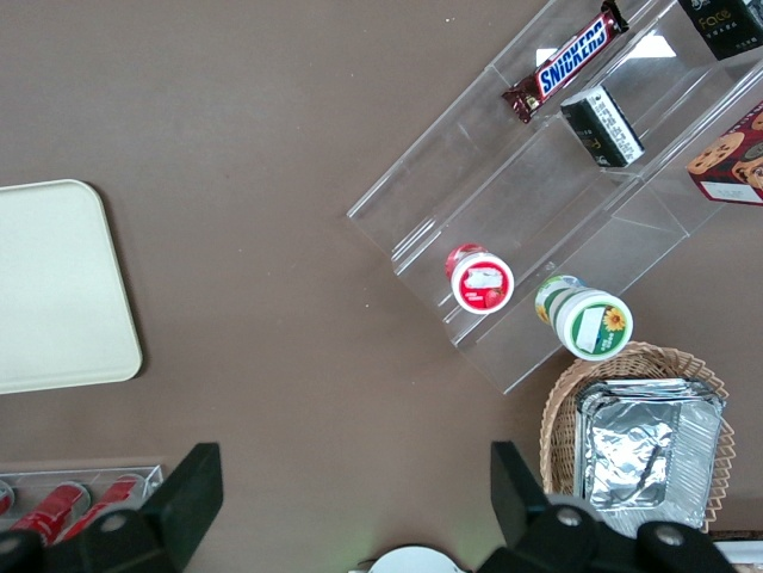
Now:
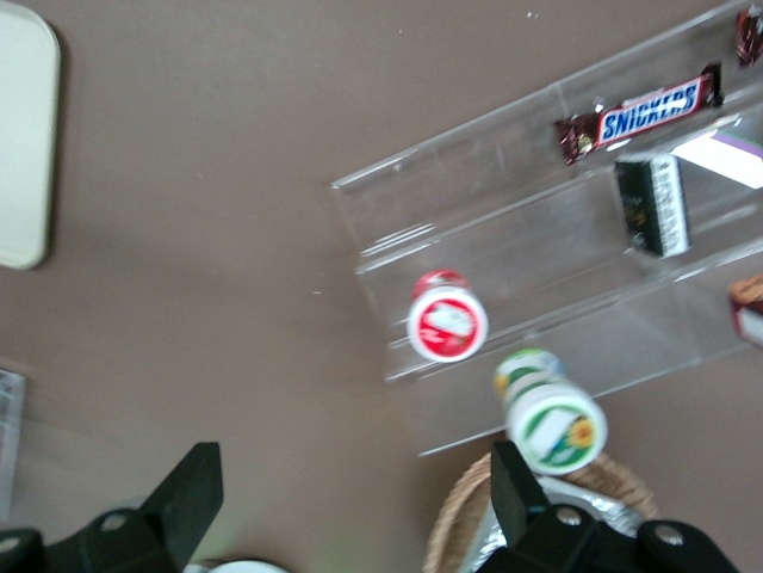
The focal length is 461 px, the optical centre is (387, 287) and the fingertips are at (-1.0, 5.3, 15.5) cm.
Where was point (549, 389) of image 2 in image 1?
[576, 298]
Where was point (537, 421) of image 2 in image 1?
[577, 326]
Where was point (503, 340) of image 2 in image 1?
[530, 279]
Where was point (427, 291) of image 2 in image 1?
[457, 266]
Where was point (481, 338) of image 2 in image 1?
[512, 283]
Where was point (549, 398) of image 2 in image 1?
[578, 304]
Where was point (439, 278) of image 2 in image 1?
[461, 253]
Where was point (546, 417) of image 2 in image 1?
[582, 319]
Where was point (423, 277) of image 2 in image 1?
[449, 256]
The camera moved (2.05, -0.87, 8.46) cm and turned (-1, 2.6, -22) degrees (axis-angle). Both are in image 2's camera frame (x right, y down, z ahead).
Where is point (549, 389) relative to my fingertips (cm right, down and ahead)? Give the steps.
In image 1: (576, 298)
Lens distortion: small
With the camera's turn undone = (576, 298) rotated by (1, -2.6, 22) degrees = (536, 355)
Disparity in y = 355 - 389 = -34 px
Pixels from centre = 355 - 287 = 68 px
Depth = (focal length * move down - pixels from centre * move ahead) / disparity = (461 * (-0.87) - 68 * 8.46) / (-34) = (-401.07 - 575.28) / (-34) = -976.35 / (-34) = 28.7 cm
Right of the camera = (x - centre x) * depth / focal length = (549 - 387) * 28.7 / 461 = 10.1 cm
Down from the camera = (y - centre y) * depth / focal length = (389 - 287) * 28.7 / 461 = 6.4 cm
From the fingertips = (right, down, depth) - fingertips = (10.1, 6.4, 28.7) - (-1.0, 5.3, 15.5) = (11.1, 1.1, 13.2) cm
Is that point where the fingertips would close? no
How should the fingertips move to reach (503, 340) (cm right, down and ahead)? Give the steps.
In image 1: (530, 279)
Lens distortion: small
With the camera's turn undone = (530, 279) rotated by (1, -2.6, 22) degrees = (502, 321)
Disparity in y = 321 - 340 = -19 px
Pixels from centre = 321 - 287 = 34 px
Depth = (focal length * move down - pixels from centre * move ahead) / disparity = (461 * (-0.87) - 34 * 8.46) / (-19) = (-401.07 - 287.64) / (-19) = -688.71 / (-19) = 36.2 cm
Right of the camera = (x - centre x) * depth / focal length = (503 - 387) * 36.2 / 461 = 9.1 cm
Down from the camera = (y - centre y) * depth / focal length = (340 - 287) * 36.2 / 461 = 4.2 cm
From the fingertips = (right, down, depth) - fingertips = (9.1, 4.2, 36.2) - (-1.0, 5.3, 15.5) = (10.1, -1.1, 20.7) cm
Is that point where the fingertips would close? no
